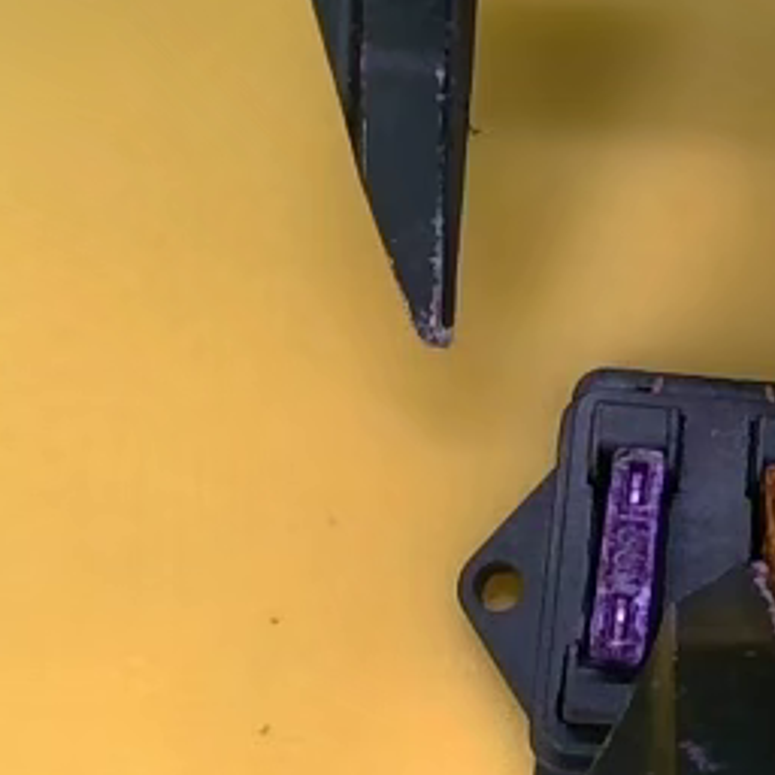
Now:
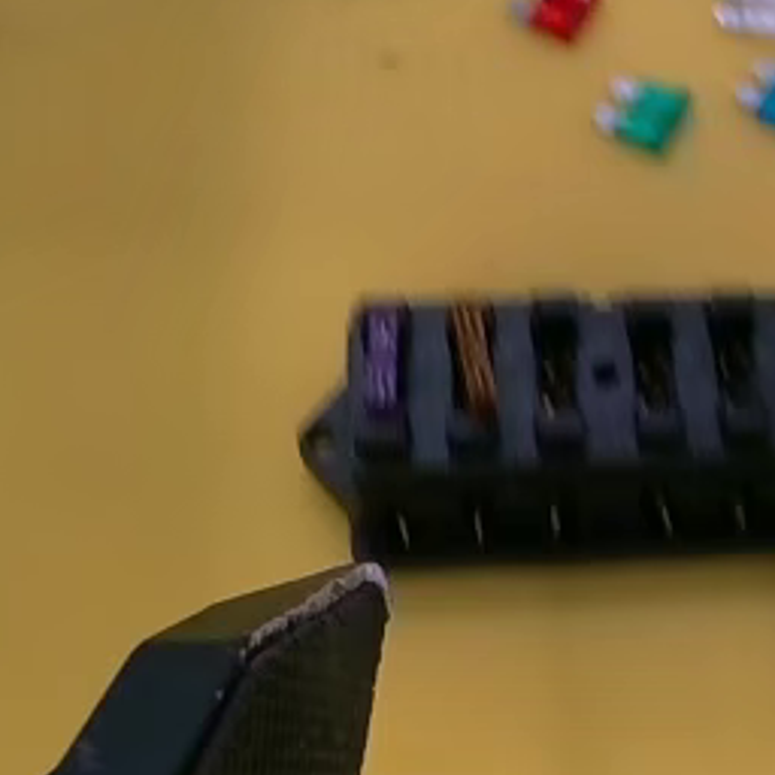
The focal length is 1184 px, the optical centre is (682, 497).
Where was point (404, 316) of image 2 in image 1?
[673, 438]
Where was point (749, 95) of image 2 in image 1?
out of view
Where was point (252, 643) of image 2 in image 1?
on the gripper
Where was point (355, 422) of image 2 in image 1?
[569, 644]
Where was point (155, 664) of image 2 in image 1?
on the gripper
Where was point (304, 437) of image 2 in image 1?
[465, 574]
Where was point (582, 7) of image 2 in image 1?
out of view
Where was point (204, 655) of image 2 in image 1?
on the gripper
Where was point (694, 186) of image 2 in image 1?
out of view
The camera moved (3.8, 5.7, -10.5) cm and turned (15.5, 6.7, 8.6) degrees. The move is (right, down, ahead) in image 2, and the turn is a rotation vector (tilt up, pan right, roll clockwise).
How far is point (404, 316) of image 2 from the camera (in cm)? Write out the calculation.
Same point in image 1: (673, 438)
Lens distortion: small
Without the rotation = (673, 438) rotated by (-15.5, -6.7, -8.6) degrees = (547, 775)
Disparity in y = 775 - 316 = 459 px
Pixels from centre = 775 - 497 = 278 px
Depth = (focal length · move down - pixels from centre · move ahead) / disparity = (1184 · 5.7 - 278 · (-10.5)) / 459 = (6748.8 - (-2919)) / 459 = 9667.8 / 459 = 21.1 cm
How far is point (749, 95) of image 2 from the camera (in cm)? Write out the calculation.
Same point in image 1: out of view, so can't triangulate
Depth by eye ≈ 28.0 cm
